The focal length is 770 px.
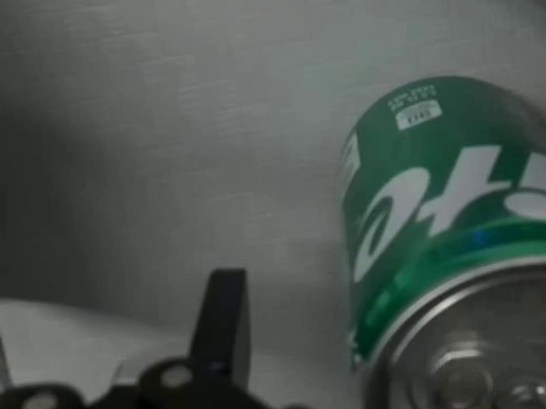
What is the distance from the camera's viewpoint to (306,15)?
7.96 inches

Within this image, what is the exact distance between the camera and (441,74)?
207mm

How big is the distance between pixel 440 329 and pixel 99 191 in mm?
129

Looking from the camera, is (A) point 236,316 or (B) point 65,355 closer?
(A) point 236,316

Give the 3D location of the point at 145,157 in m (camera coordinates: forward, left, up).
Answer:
(0.220, 0.036, 0.013)

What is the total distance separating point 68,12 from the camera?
0.204 m

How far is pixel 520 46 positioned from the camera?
0.203 m

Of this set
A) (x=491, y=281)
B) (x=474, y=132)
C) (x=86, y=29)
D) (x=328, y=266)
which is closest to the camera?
(x=491, y=281)

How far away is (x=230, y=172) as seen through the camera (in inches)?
8.69

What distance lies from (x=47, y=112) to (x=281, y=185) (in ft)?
0.221

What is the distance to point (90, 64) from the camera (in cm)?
20.9

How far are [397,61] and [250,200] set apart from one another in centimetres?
5.7

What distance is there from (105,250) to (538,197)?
0.458ft

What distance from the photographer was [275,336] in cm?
24.3

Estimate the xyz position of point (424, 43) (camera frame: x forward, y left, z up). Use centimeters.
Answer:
(20.4, -4.0, 4.3)

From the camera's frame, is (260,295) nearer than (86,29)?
No

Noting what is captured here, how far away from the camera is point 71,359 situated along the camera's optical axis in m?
0.248
